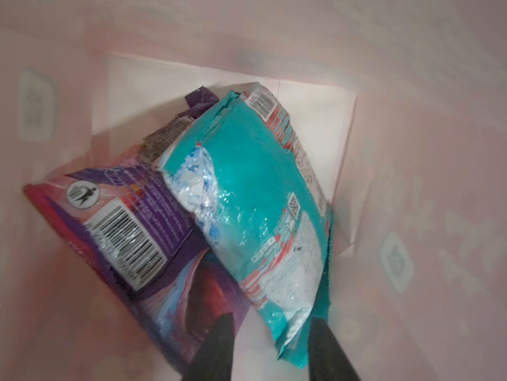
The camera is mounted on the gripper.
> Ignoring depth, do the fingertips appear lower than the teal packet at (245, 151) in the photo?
Yes.
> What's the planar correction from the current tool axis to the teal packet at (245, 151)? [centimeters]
1.4 cm left, 2.4 cm up.
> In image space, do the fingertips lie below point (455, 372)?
No.
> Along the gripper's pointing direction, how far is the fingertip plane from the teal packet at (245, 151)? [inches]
3.0 in forward.
